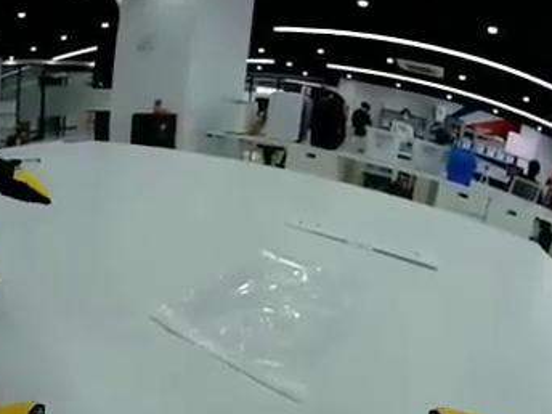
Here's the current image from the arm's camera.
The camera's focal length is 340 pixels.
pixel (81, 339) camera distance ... 251mm
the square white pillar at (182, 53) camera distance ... 2482mm
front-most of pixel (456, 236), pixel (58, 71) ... pixel (456, 236)
